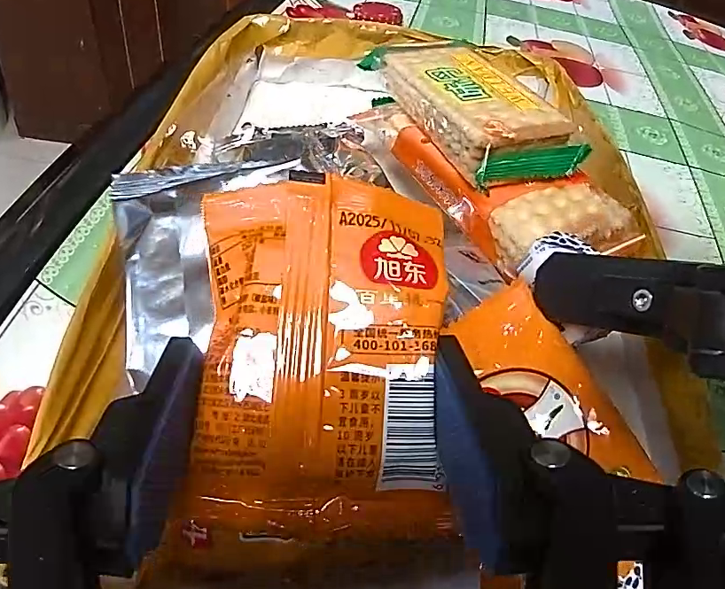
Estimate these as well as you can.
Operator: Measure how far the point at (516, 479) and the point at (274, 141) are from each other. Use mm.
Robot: 192 millimetres
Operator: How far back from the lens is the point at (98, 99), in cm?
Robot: 132.7 centimetres
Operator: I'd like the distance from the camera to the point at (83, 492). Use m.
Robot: 0.070 metres
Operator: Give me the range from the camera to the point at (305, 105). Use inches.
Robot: 11.3 inches
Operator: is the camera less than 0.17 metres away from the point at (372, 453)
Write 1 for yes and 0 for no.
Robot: 1
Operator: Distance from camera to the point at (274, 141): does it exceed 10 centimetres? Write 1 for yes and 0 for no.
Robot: 1
